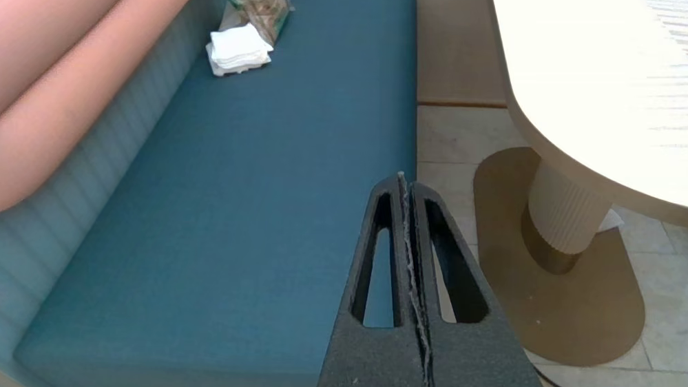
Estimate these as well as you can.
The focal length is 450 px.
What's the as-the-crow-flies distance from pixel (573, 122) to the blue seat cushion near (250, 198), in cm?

About 52.8 centimetres

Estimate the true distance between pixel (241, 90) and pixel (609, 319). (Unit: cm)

About 100.9 centimetres

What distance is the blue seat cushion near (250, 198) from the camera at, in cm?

About 77.1 centimetres

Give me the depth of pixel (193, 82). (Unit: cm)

About 104.6 centimetres

